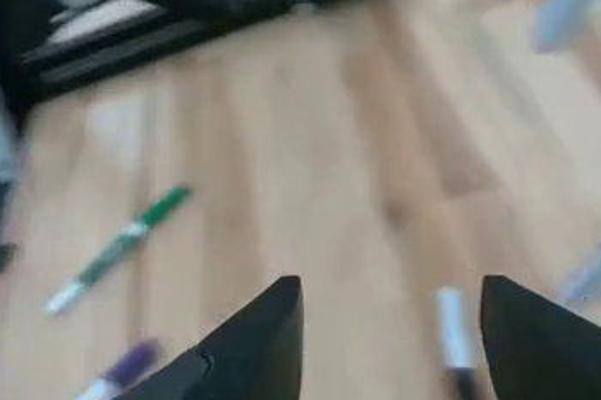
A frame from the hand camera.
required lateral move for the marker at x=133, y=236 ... left
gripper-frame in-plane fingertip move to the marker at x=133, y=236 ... left: 17 cm; down: 12 cm
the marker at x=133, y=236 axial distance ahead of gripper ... 29 cm
